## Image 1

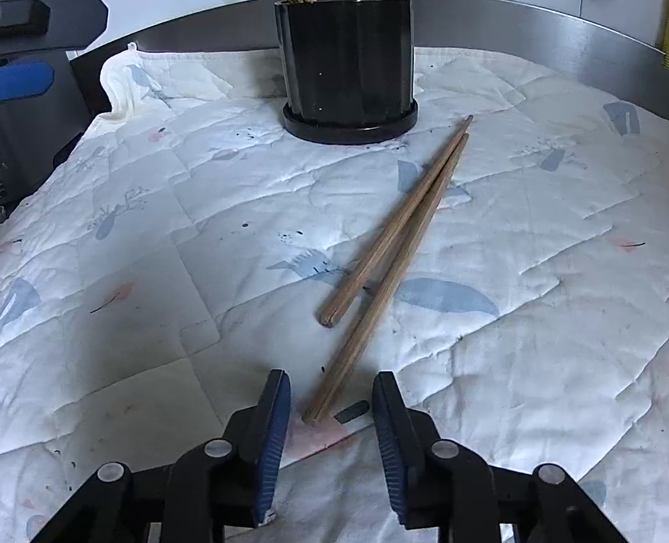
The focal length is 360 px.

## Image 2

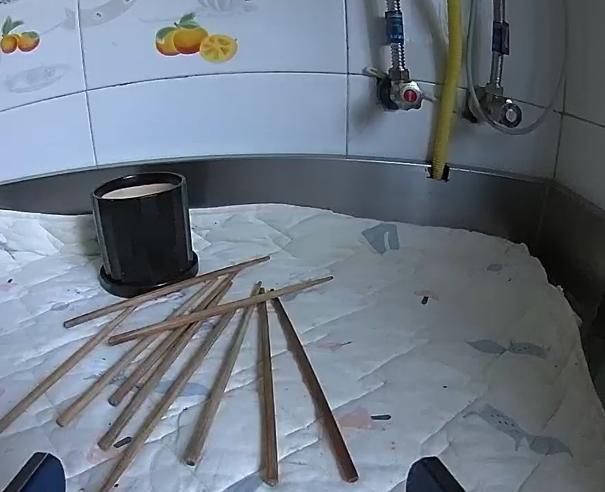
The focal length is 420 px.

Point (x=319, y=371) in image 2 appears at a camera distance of 32cm.
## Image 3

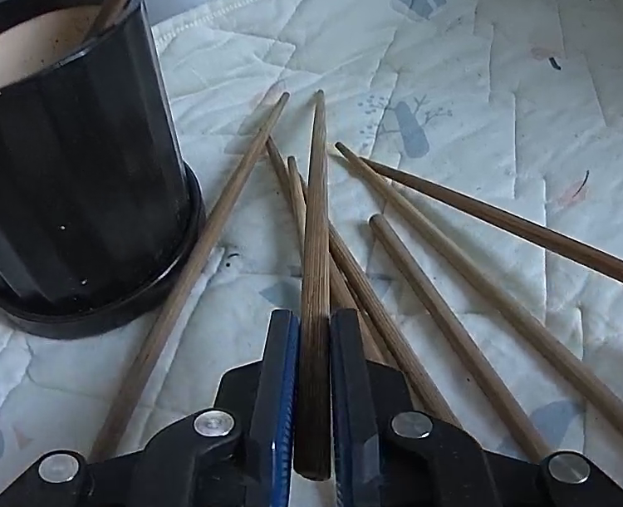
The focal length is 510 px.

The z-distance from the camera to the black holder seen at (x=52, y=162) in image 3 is 14cm.
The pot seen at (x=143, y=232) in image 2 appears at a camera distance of 39cm.
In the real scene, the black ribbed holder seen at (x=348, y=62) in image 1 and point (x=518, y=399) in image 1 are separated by 22cm, point to point.
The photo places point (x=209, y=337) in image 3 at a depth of 19cm.
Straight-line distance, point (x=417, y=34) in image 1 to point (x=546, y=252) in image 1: 26cm.
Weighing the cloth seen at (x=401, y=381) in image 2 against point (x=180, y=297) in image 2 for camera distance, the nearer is the cloth seen at (x=401, y=381) in image 2.
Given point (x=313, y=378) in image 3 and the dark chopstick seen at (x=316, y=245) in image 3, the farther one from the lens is the dark chopstick seen at (x=316, y=245) in image 3.
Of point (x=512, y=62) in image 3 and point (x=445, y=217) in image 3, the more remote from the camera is point (x=512, y=62) in image 3.
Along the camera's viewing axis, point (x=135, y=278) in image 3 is 19cm out.
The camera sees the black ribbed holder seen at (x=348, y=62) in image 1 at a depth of 21cm.
